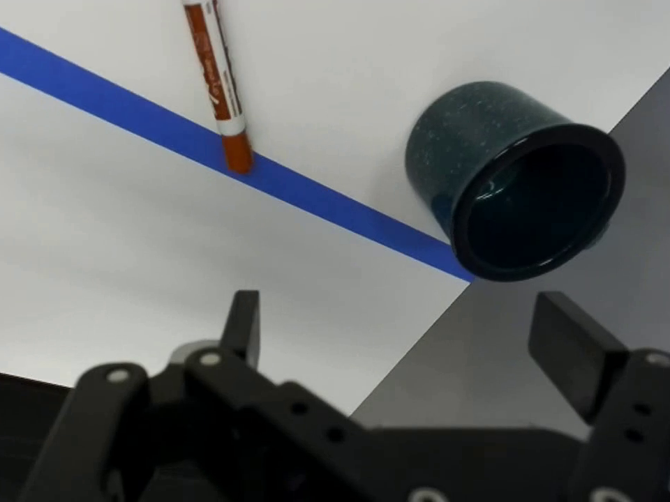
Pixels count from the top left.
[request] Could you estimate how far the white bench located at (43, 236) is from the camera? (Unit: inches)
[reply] Estimated at 13.0 in.
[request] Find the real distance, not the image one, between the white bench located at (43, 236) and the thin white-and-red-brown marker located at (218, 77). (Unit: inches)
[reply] approx 6.4 in
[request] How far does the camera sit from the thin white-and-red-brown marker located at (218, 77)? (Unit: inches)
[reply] Somewhere near 11.3 in.
